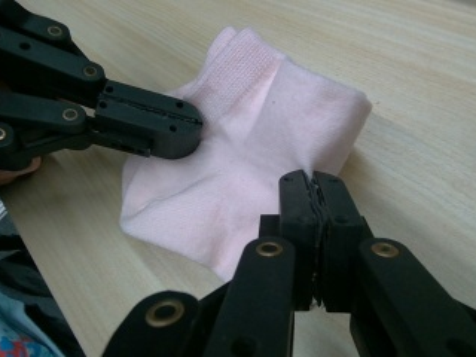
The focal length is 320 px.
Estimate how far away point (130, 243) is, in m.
0.15
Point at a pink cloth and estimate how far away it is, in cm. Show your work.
Pixel: (286, 116)
Edge pixels: (174, 251), (301, 67)
Size in pixels = sqrt((301 - 174)^2 + (251 - 67)^2) = 224 px
Physical size: about 7.1 cm
Distance from the camera = focal length * physical size / size in pixels = 320 * 7.1 / 224 = 10.1 cm
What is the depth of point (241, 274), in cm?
6.2
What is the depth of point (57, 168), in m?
0.19
